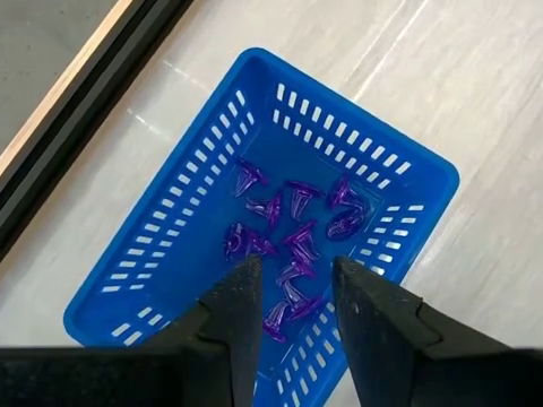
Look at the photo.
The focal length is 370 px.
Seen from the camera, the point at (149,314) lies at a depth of 19.5 cm.
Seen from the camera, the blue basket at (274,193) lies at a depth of 21.2 cm.
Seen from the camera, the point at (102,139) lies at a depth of 22.5 cm.
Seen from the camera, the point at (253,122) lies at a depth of 21.0 cm.
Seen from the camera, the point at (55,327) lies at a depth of 21.3 cm.
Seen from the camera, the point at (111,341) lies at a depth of 15.9 cm.
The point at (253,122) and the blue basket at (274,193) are 4.2 cm apart.
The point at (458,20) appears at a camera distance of 22.7 cm.
